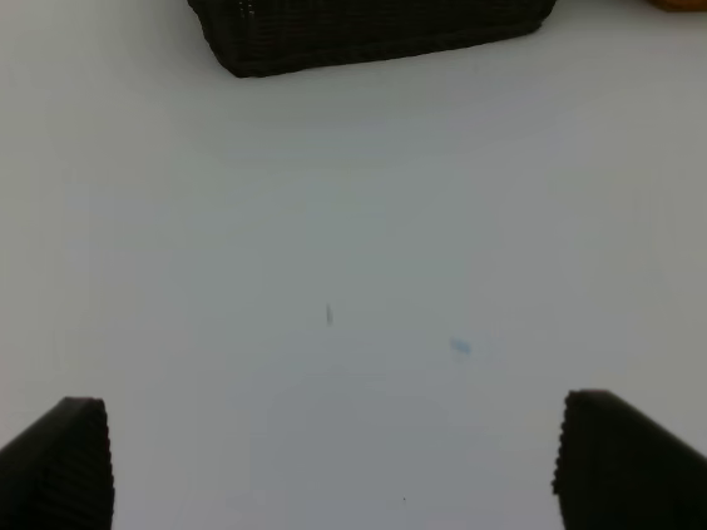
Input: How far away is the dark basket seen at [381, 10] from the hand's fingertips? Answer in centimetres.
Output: 43.9 centimetres
